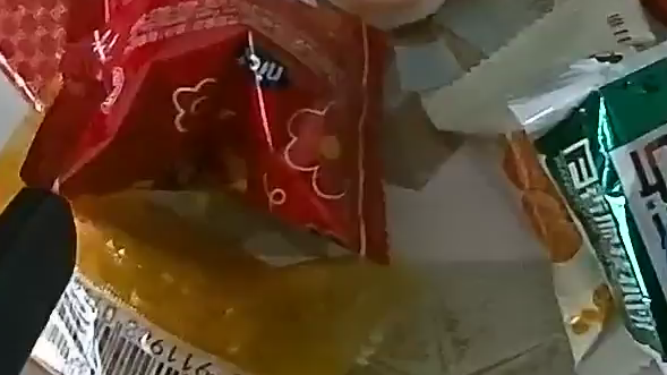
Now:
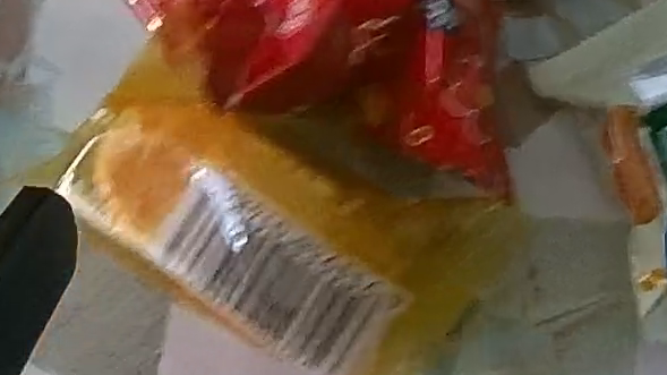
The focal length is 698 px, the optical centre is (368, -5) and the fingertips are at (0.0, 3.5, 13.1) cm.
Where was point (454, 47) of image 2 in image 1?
[294, 97]
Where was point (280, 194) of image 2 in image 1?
[113, 278]
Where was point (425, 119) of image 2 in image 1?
[276, 179]
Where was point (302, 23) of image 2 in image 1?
[119, 96]
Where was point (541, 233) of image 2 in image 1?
[452, 281]
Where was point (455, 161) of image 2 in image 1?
[315, 220]
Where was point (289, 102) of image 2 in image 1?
[132, 178]
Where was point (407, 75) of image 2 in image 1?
[251, 134]
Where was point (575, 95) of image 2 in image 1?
[474, 124]
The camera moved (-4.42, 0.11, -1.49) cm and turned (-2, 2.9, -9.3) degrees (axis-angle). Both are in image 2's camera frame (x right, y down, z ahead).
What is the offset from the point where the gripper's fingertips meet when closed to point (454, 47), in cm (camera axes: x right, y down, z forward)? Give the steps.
Match in image 1: (294, 97)
Lens distortion: small
Without the rotation = (294, 97) rotated by (2, -2.9, 9.3) degrees = (245, 57)
Shift in x = 245 - 454 = -209 px
Pixels from centre = 245 - 368 = -123 px
Depth = (focal length * move right - pixels from centre * move ahead) / shift = (698 * (-4.42) - (-123) * (-1.49)) / (-209) = (-3085.16 - 183.27) / (-209) = -3268.43 / (-209) = 15.6 cm
Right of the camera = (x - centre x) * depth / focal length = (454 - 368) * 15.6 / 698 = 1.9 cm
Down from the camera = (y - centre y) * depth / focal length = (47 - (-5)) * 15.6 / 698 = 1.2 cm
From the fingertips = (right, down, depth) - fingertips = (1.9, 1.2, 15.6) - (0.0, 3.5, 13.1) = (1.9, -2.3, 2.5) cm
Between the fingers? no
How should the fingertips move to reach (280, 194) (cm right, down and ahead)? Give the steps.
Match in image 1: (113, 278)
Lens distortion: too large to triangulate
Depth ~ 12.9 cm
Right of the camera = (x - centre x) * depth / focal length = (280 - 368) * 12.9 / 698 = -1.6 cm
Down from the camera = (y - centre y) * depth / focal length = (194 - (-5)) * 12.9 / 698 = 3.7 cm
From the fingertips = (right, down, depth) - fingertips = (-1.6, 3.7, 12.9) - (0.0, 3.5, 13.1) = (-1.6, 0.2, -0.2) cm
Between the fingers? yes
